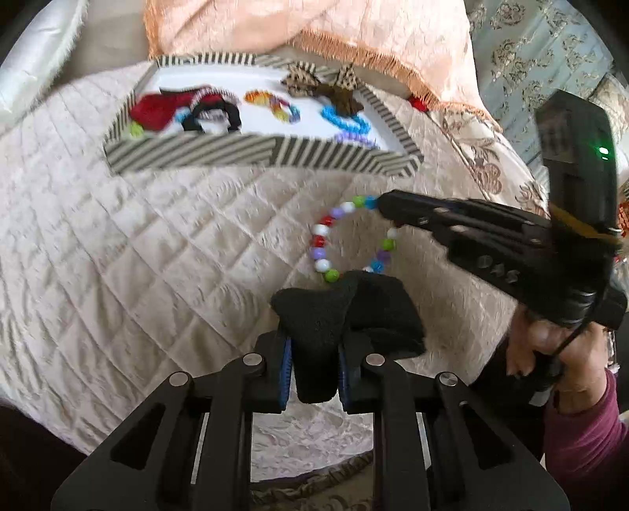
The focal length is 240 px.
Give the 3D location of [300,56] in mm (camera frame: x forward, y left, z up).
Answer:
(370, 22, 413)

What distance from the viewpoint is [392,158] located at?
0.236 metres

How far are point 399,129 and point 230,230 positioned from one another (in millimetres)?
261

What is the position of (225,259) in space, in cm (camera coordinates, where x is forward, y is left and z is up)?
(15.3, 5.6, -0.1)

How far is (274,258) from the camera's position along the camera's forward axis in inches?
6.51

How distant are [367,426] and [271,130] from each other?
11.52 inches

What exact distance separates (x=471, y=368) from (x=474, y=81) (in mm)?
929

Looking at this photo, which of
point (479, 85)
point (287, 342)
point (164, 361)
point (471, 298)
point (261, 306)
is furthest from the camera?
point (479, 85)

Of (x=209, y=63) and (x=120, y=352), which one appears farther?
(x=209, y=63)

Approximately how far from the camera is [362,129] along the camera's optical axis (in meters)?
0.285

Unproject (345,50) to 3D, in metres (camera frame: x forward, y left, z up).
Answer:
(0.359, -0.071, 0.426)

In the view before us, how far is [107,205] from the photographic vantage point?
136 millimetres

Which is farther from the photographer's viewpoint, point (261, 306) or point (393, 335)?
point (261, 306)

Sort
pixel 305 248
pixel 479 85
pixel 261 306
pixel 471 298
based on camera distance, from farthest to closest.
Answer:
pixel 479 85 → pixel 471 298 → pixel 305 248 → pixel 261 306

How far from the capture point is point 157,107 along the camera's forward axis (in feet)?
0.558

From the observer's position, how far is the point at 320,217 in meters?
0.198

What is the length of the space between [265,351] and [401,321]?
3.04 inches

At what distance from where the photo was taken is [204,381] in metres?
0.071

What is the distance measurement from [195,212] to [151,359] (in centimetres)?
10.6

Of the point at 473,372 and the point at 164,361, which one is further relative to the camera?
the point at 473,372

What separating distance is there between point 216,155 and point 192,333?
14.0 centimetres

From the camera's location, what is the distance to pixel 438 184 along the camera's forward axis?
307 mm

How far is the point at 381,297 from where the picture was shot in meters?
0.124
